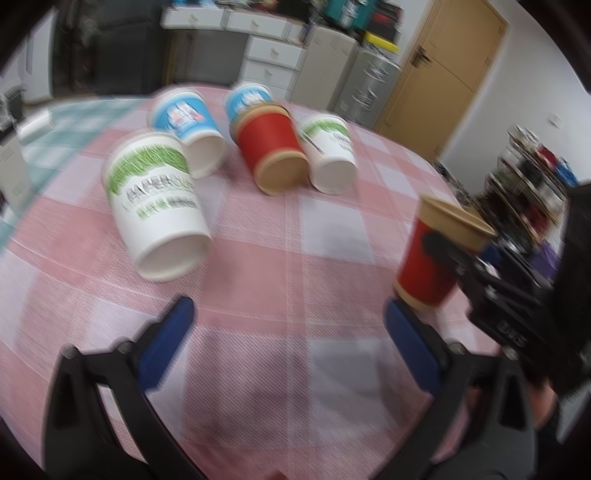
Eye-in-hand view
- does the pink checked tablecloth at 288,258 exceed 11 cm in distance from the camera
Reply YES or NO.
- YES
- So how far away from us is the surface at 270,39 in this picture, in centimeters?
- 103.6 cm
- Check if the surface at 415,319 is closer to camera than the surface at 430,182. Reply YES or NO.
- YES
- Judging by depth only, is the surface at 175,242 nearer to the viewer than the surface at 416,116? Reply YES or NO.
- YES
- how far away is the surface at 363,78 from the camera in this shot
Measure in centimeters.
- 120.4 cm
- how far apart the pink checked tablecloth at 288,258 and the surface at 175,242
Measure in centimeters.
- 9.6 cm
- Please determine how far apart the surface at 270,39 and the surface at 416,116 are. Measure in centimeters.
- 163.1 cm
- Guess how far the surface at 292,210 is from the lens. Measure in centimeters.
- 22.5 cm
